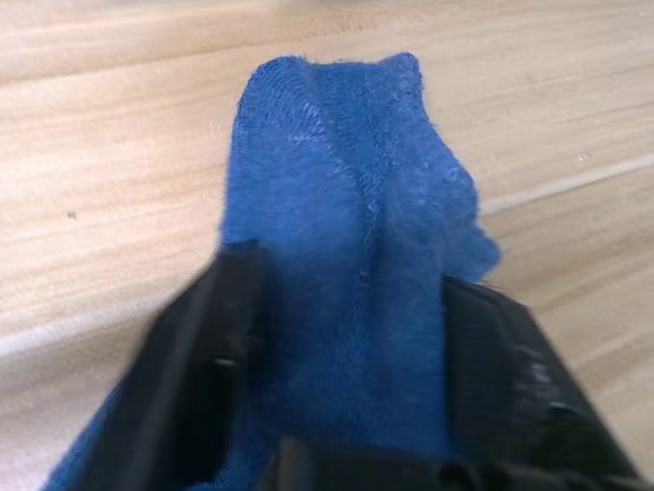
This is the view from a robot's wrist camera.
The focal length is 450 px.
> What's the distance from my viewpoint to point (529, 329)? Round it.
The range from the camera to point (529, 329) is 8 centimetres.
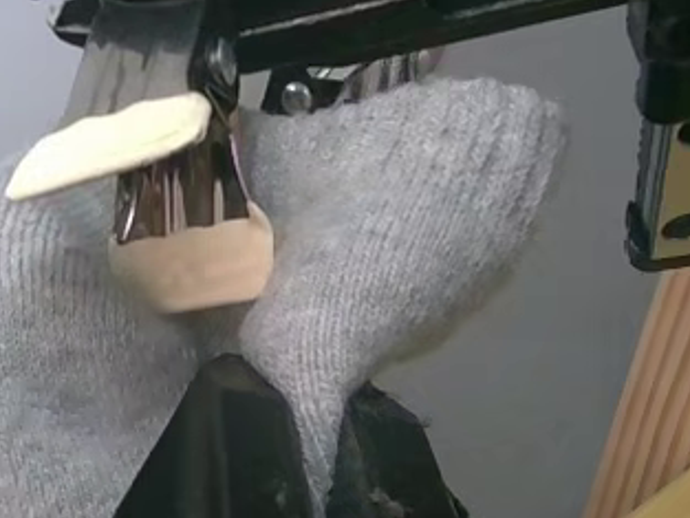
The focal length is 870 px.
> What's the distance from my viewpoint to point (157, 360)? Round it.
The range from the camera to point (157, 360) is 10 centimetres.
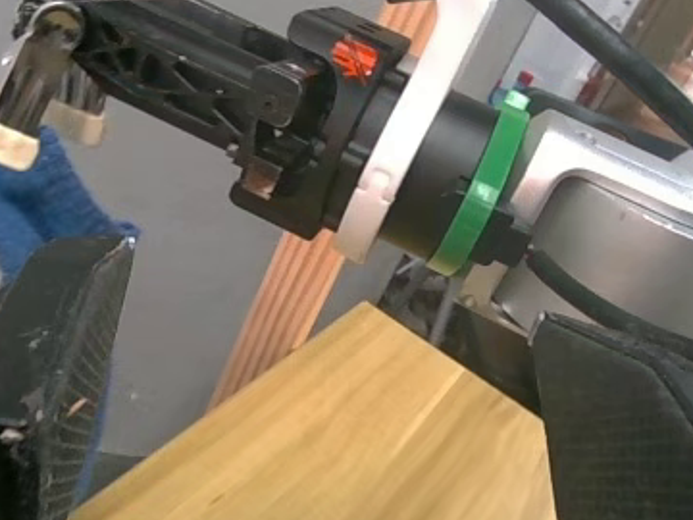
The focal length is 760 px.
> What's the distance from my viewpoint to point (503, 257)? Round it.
The range from the camera to point (503, 257) is 20 centimetres.
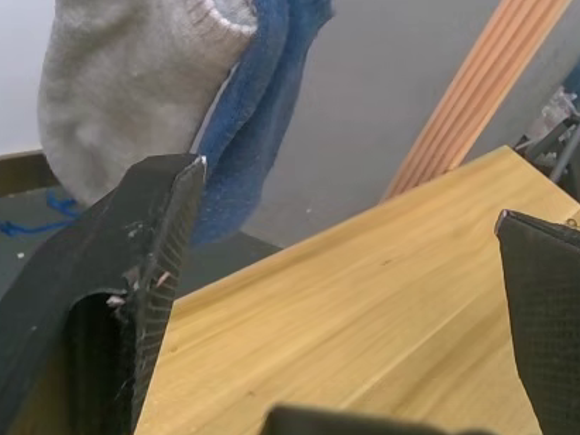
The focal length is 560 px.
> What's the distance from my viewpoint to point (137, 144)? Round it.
The range from the camera to point (137, 144) is 26 centimetres.
